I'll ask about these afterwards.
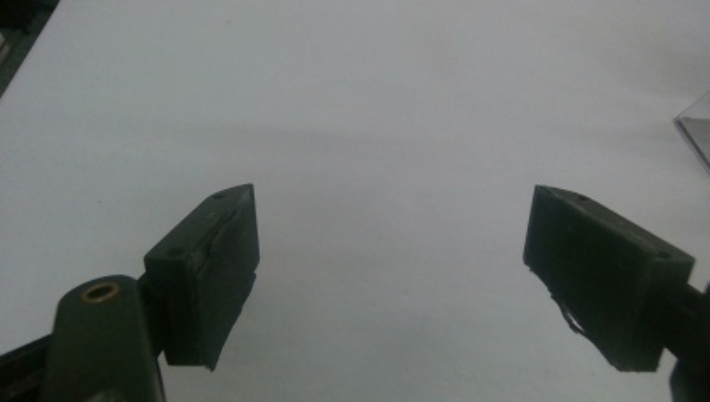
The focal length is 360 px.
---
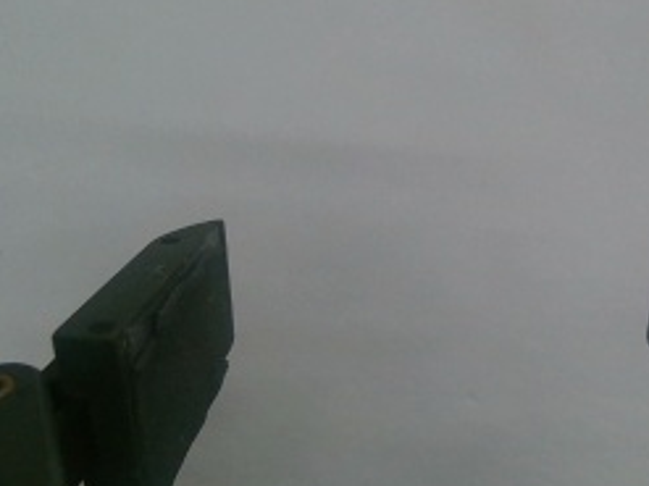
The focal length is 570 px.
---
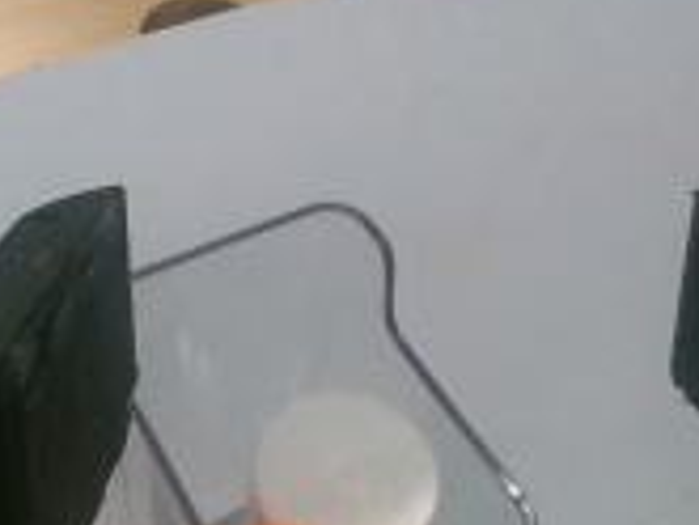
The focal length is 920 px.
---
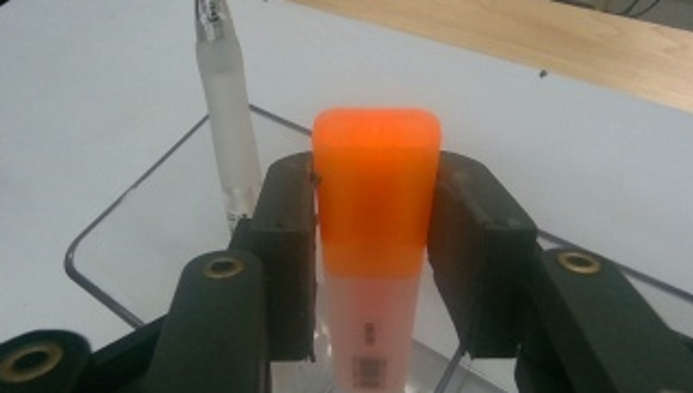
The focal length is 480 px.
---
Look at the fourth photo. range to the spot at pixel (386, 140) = 9 centimeters
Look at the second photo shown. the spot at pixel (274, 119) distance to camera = 17 centimeters
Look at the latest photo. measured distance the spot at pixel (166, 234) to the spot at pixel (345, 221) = 16 centimeters
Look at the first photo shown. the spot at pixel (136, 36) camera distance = 18 centimeters
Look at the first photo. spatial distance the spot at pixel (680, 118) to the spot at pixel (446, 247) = 19 centimeters
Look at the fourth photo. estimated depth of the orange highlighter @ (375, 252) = 10 centimeters
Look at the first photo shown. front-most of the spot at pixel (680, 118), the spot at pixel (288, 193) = the spot at pixel (288, 193)
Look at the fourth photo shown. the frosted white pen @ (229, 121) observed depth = 12 centimeters
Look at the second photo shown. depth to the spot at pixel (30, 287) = 14 centimeters
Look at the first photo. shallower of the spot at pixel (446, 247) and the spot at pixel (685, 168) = the spot at pixel (446, 247)
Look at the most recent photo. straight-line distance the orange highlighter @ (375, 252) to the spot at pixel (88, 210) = 20 centimeters
